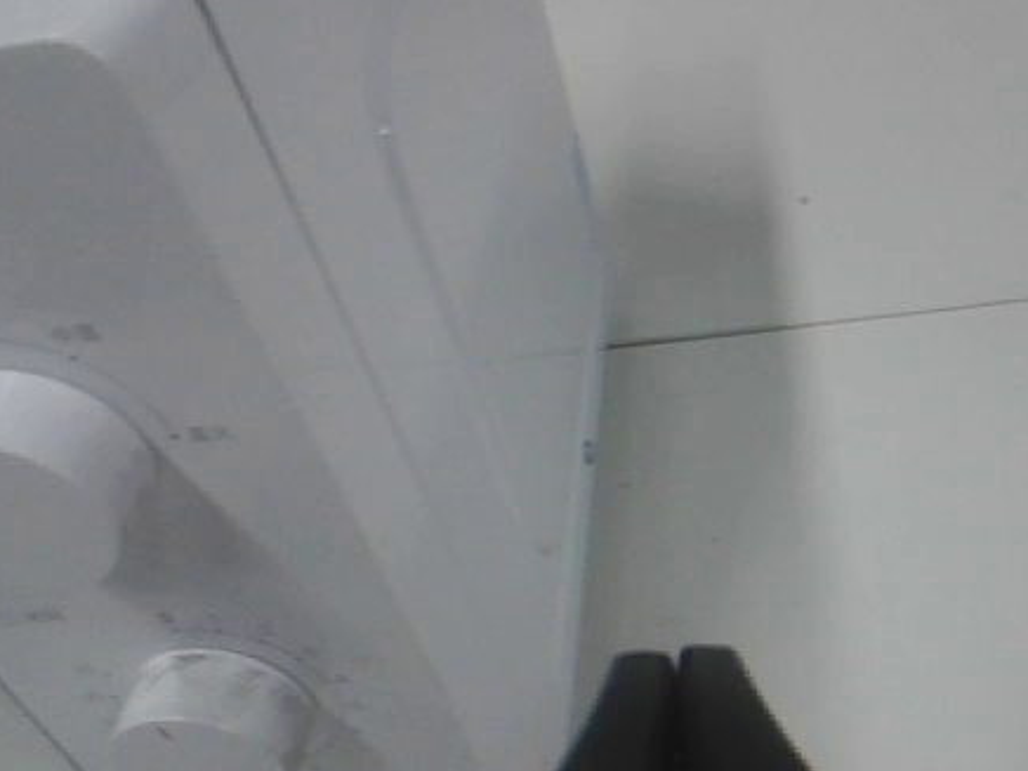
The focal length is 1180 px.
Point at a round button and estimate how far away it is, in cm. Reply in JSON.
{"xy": [213, 729], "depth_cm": 22.9}
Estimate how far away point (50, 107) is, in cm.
16.2
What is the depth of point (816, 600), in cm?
38.0
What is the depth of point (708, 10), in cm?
71.1
